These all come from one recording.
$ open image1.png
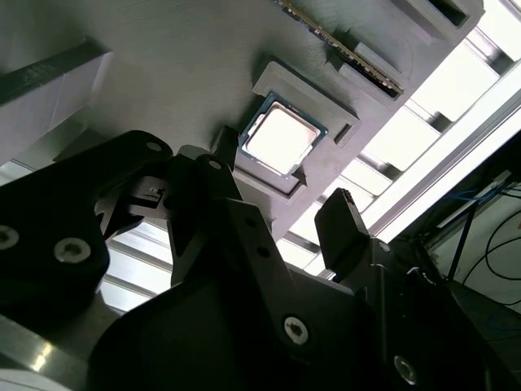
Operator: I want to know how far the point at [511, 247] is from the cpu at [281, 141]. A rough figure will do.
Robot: 144 cm
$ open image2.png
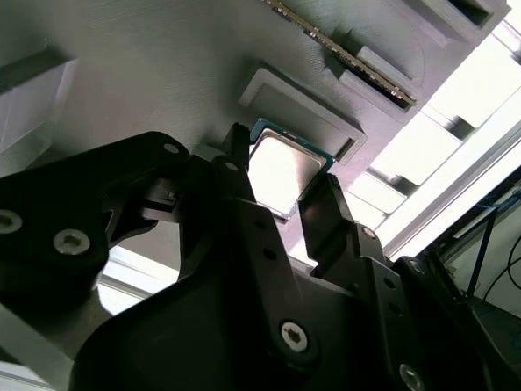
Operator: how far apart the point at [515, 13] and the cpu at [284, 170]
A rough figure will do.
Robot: 12 cm
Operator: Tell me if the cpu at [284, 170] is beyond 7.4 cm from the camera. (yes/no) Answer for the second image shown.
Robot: yes
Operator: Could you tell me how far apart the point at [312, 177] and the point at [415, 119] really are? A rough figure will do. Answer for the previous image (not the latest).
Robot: 7 cm
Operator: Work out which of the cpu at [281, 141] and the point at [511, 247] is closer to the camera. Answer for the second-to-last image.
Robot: the cpu at [281, 141]
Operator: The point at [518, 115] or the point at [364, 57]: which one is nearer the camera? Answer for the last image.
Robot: the point at [364, 57]
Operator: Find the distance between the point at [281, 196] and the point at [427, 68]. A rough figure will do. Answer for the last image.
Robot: 8 cm
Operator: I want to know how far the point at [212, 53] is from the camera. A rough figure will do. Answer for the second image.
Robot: 15 cm
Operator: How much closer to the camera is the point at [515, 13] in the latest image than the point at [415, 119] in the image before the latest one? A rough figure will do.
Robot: 4 cm
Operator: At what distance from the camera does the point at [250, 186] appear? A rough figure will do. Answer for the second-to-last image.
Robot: 20 cm
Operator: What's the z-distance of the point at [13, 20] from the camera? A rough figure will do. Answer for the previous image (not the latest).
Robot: 15 cm
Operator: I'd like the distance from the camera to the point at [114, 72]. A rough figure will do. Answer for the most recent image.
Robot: 15 cm
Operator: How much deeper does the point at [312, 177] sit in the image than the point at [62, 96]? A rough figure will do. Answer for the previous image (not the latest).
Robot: 6 cm
